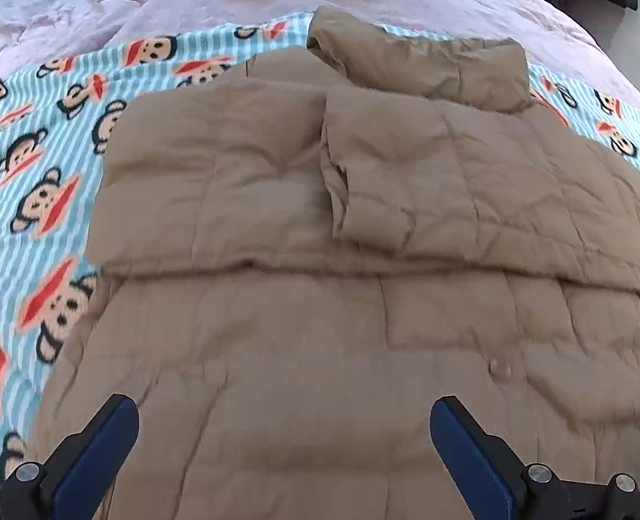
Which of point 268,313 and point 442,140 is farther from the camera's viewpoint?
point 442,140

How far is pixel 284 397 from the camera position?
0.163 metres

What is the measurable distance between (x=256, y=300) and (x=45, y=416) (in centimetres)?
15.0

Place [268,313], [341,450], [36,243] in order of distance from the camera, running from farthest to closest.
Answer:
[36,243] → [268,313] → [341,450]

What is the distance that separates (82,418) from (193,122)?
0.215 metres

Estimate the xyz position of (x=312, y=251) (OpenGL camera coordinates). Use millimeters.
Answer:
(-5, 5, -209)

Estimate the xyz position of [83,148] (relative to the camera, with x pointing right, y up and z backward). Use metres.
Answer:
(-0.232, 0.120, -0.284)

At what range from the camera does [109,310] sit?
0.190 m

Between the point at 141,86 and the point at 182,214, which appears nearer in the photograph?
the point at 182,214

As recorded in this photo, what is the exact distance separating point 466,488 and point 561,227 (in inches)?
8.65

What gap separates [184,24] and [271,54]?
261 mm

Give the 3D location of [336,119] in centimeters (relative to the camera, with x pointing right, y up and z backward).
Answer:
(1.3, 10.1, -23.8)

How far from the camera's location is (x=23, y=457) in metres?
0.146

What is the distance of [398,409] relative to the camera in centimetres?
16.2

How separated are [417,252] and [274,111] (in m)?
0.144

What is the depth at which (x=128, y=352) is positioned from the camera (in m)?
0.173

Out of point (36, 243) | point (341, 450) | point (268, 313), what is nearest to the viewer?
point (341, 450)

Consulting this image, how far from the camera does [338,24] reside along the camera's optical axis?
284 mm

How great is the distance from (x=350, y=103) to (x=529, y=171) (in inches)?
5.79

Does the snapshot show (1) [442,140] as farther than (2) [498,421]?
Yes

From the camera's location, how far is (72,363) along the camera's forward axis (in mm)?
172

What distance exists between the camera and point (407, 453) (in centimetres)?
14.9

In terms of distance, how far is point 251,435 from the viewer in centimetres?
15.0
